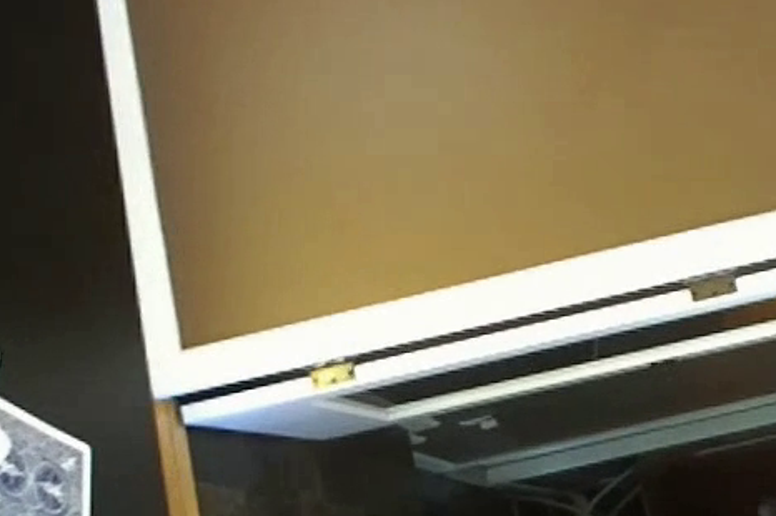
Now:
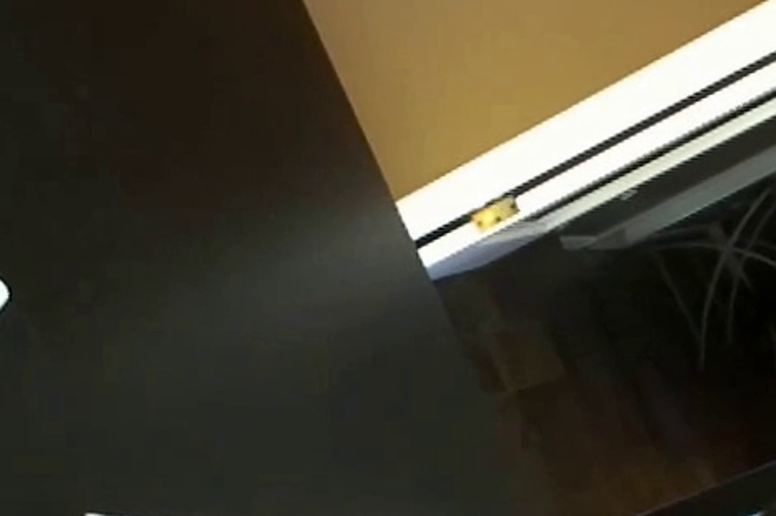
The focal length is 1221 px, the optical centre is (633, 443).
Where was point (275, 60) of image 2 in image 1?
[50, 5]
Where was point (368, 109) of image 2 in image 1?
[249, 245]
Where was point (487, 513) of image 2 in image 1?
[107, 406]
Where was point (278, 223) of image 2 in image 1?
out of view
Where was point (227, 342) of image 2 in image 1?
out of view
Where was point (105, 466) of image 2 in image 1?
out of view
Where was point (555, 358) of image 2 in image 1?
out of view
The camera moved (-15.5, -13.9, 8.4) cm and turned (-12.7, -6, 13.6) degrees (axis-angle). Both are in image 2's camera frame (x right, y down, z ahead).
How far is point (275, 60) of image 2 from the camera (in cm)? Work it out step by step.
In image 1: (50, 5)
Lens distortion: small
Without the rotation = (50, 5) rotated by (12.7, 6, -13.6) degrees = (31, -148)
Shift in x = 31 - 275 = -244 px
Pixels from centre = 31 - 633 = -602 px
Depth = (focal length · move right - pixels from centre · move ahead) / shift = (1221 · (-15.5) - (-602) · 8.4) / (-244) = (-18925.5 - (-5056.8)) / (-244) = -13868.7 / (-244) = 56.8 cm
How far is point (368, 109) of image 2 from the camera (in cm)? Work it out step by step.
In image 1: (249, 245)
Lens distortion: small
Without the rotation = (249, 245) rotated by (12.7, 6, -13.6) degrees = (300, 51)
Shift in x = 300 - 368 = -68 px
Pixels from centre = 300 - 633 = -333 px
Depth = (focal length · move right - pixels from centre · move ahead) / shift = (1221 · (-15.5) - (-333) · 8.4) / (-68) = (-18925.5 - (-2797.2)) / (-68) = -16128.3 / (-68) = 237.2 cm
